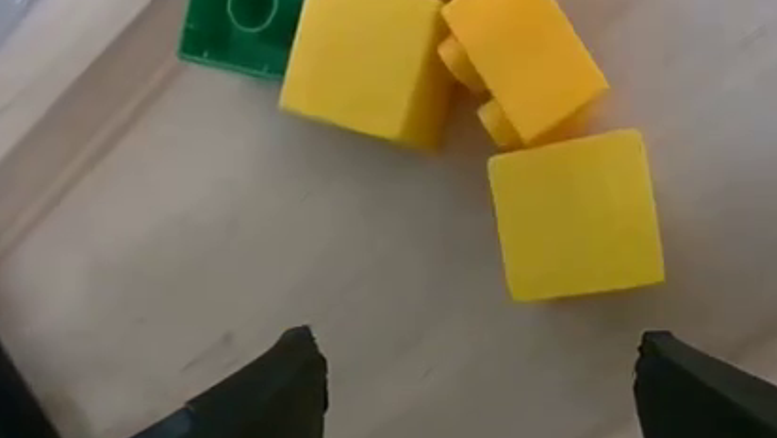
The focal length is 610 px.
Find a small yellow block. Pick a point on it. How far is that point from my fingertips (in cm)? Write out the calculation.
Where the fingertips would meet: pixel (484, 356), depth ≈ 11.0 cm
Small yellow block: pixel (576, 208), depth ≈ 11.7 cm
Ahead = object depth − fingertip depth = 11.7 − 11.0 = 0.7 cm
Right of the fingertips ≈ 1.8 cm
Down from the fingertips ≈ -2.7 cm
Total distance = √(ahead² + right² + down²) = √(0.7² + 1.8² + (-2.7)²) = 3.3 cm
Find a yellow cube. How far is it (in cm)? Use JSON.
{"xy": [366, 76], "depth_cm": 12.5}
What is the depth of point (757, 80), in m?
0.134
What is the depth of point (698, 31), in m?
0.137
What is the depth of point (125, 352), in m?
0.184
